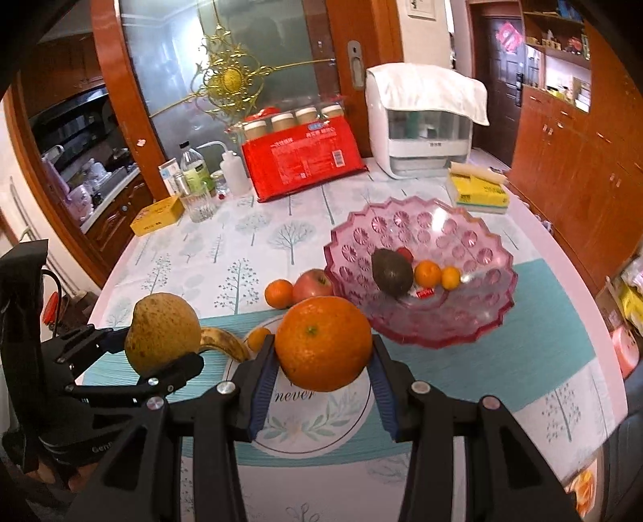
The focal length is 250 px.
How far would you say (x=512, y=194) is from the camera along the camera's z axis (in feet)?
1.590

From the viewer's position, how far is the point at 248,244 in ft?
1.589

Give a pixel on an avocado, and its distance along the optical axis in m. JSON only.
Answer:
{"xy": [392, 273], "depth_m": 0.318}

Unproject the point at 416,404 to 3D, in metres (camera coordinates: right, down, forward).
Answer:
(0.032, 0.043, 0.070)

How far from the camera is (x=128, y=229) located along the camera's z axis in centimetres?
129.0

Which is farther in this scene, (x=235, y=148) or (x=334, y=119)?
(x=235, y=148)

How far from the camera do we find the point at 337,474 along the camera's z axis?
20.7 cm

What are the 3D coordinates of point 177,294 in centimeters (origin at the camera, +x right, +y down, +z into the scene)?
(-28.7, 3.6, 42.3)

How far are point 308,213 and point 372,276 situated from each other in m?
0.235

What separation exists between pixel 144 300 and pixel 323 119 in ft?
1.854

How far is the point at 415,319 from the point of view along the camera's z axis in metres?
0.303

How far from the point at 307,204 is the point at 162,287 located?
1.232 ft

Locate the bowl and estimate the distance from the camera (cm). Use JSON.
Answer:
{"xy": [474, 317], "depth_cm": 26.1}

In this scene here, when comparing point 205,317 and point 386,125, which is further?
point 386,125

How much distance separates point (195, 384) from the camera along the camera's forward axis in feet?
0.976

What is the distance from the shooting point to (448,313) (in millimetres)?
304

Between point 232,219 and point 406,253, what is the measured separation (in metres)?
0.416

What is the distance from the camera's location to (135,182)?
4.435ft

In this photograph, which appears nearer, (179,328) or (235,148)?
(179,328)
